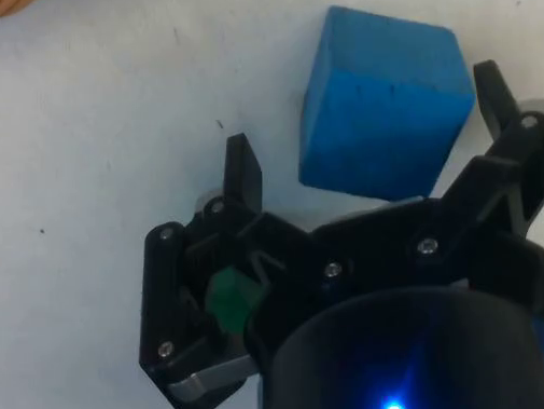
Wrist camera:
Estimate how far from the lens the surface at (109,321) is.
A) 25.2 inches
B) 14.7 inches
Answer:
B)
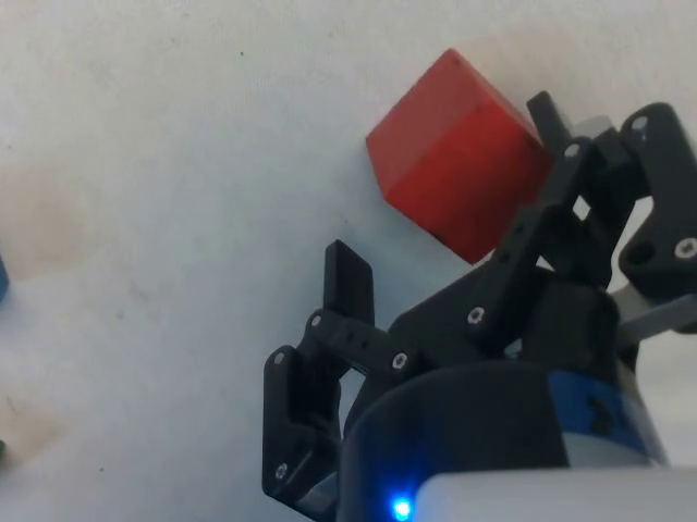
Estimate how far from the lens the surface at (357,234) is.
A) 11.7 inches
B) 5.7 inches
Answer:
A)
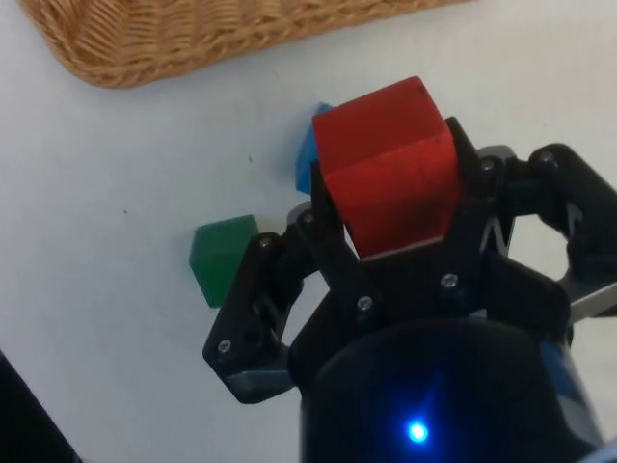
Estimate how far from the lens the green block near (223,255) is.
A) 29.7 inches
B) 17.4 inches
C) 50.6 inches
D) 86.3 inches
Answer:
B)
